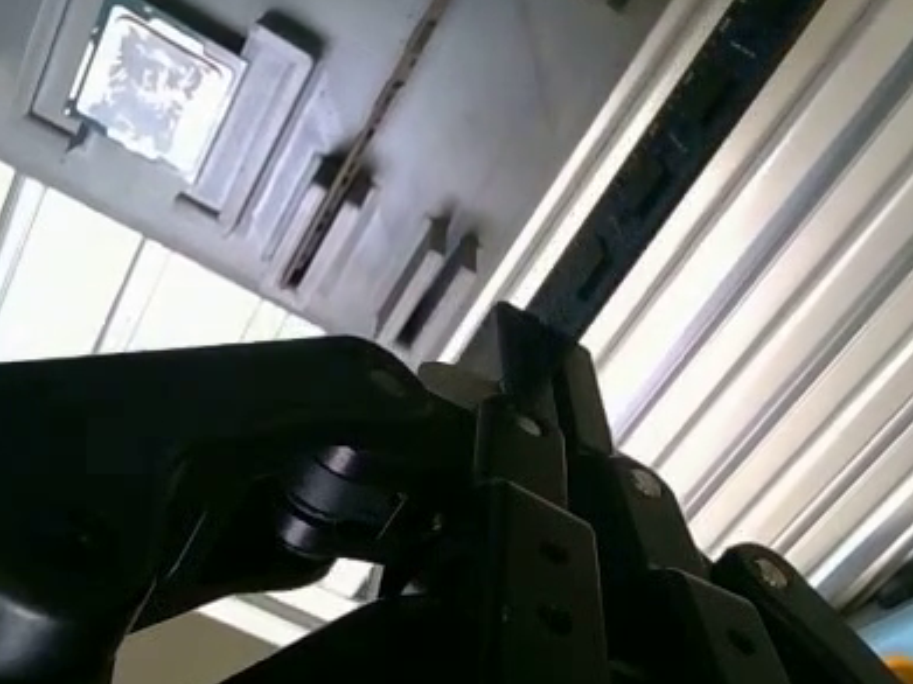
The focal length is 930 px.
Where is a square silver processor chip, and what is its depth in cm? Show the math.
Location: (157, 85)
Opposite edges: (89, 51), (221, 120)
Size in the image = sqrt((221 - 89)^2 + (120 - 51)^2) = 149 px
Actual size ≈ 3.7 cm
Distance = focal length * actual size / size in the image = 930 * 3.7 / 149 = 23.1 cm
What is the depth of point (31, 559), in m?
0.068
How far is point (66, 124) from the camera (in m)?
0.246
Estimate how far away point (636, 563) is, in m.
0.104
